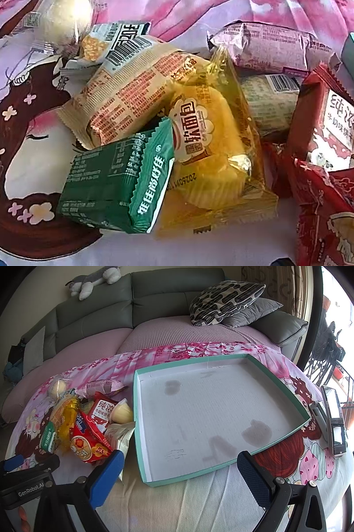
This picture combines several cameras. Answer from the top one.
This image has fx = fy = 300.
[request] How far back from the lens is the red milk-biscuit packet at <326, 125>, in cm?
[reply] 15.3 centimeters, roughly.
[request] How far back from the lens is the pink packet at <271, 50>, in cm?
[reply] 18.8 centimeters, roughly.
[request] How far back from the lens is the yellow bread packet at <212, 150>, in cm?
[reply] 15.1 centimeters, roughly.
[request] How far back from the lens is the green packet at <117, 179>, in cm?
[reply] 13.9 centimeters, roughly.
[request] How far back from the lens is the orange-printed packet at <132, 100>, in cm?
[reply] 19.0 centimeters, roughly.
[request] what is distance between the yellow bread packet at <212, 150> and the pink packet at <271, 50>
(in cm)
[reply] My estimate is 10.2 centimeters.
